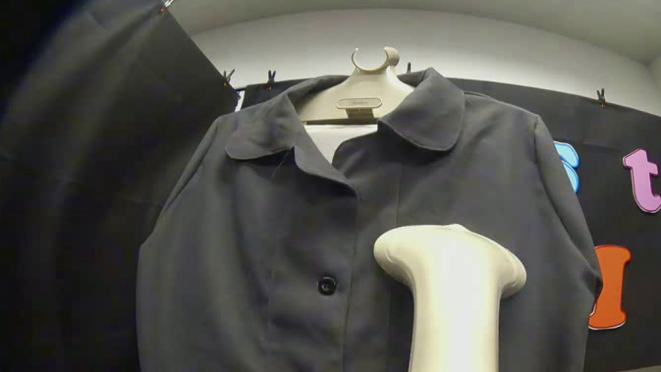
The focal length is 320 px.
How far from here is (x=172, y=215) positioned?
13.37 inches

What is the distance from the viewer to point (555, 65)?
1.859m

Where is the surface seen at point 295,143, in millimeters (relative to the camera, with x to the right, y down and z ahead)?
(-38, -50, 331)

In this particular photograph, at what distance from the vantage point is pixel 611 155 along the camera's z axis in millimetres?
893

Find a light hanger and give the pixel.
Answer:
[366, 91]

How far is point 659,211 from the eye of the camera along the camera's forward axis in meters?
0.737

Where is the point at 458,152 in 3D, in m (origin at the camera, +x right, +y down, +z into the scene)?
(0.120, -0.040, 0.295)

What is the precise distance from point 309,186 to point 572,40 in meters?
2.973

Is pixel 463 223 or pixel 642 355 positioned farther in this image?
pixel 642 355

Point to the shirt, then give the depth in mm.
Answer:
(355,279), 258 mm

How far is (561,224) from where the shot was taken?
22.3 cm

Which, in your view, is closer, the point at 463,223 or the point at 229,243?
the point at 463,223

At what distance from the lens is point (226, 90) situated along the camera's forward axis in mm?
1432

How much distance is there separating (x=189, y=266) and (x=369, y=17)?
275.8 centimetres

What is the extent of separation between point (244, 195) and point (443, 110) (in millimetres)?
225

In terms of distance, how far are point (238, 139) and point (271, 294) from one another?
0.206 meters

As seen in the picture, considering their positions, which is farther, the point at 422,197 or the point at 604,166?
the point at 604,166

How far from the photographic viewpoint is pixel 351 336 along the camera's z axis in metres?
0.232

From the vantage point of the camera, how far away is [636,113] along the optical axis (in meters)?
0.951
